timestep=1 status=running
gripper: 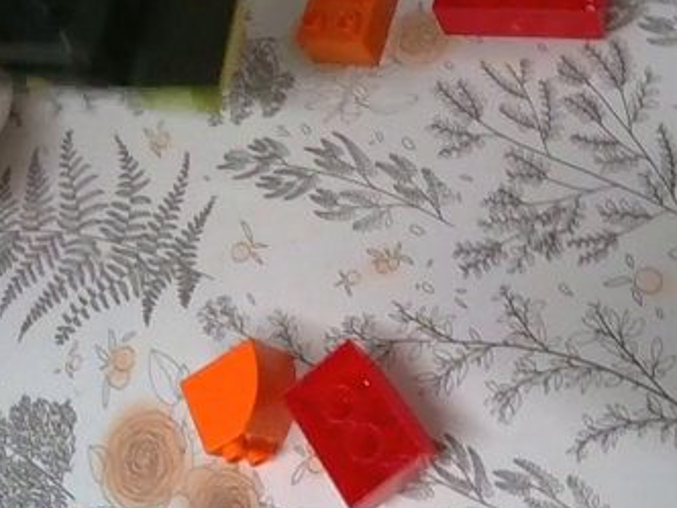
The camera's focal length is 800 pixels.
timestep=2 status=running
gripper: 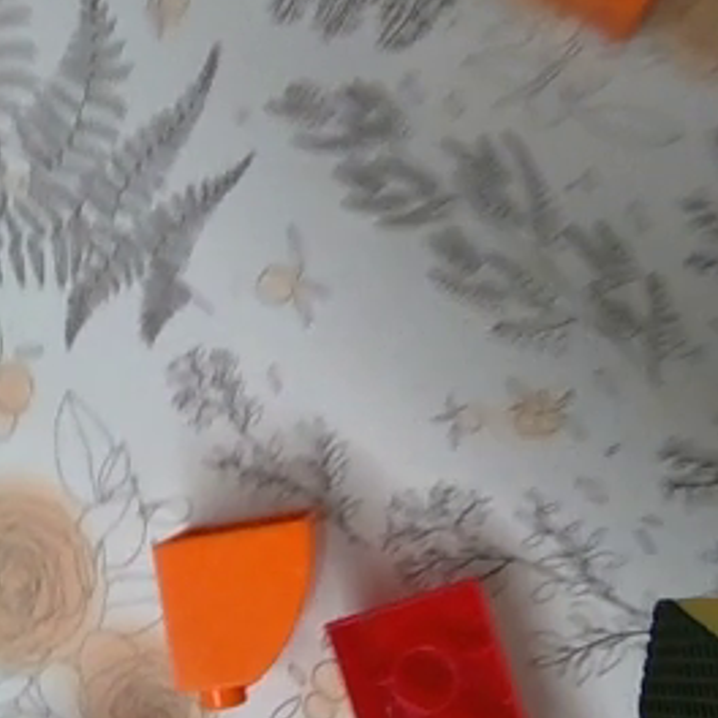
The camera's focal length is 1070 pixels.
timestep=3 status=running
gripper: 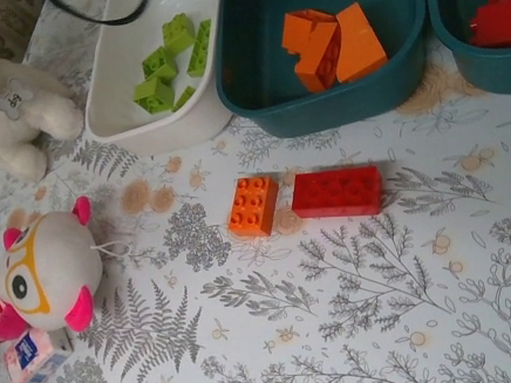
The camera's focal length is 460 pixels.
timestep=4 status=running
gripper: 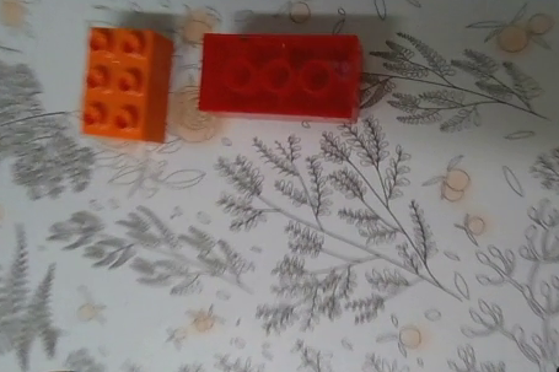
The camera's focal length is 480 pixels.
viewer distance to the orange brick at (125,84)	8.2 inches.
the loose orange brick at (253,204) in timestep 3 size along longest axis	2.1 inches.
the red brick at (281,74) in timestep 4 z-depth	7.5 inches.
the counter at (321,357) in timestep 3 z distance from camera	13.4 inches.
